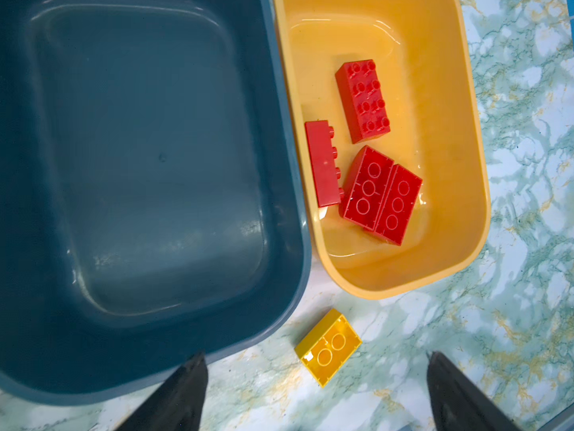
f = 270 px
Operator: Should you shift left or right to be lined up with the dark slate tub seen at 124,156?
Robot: Looks like left.
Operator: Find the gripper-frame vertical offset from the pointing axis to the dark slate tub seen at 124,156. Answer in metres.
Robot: Move the gripper 0.036 metres up.
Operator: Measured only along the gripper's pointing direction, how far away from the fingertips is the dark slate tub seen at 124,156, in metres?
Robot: 0.127 metres from the fingertips.
